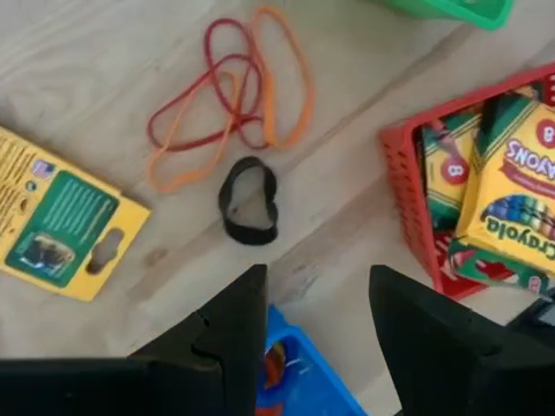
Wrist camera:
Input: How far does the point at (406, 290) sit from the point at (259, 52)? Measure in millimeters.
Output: 169
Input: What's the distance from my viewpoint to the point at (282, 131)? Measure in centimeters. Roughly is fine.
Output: 23
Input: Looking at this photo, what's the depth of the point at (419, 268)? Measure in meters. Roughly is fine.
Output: 0.28
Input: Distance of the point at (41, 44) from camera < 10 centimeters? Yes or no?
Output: No.
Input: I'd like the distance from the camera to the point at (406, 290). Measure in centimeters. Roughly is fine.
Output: 8
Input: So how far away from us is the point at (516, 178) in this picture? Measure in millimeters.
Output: 213
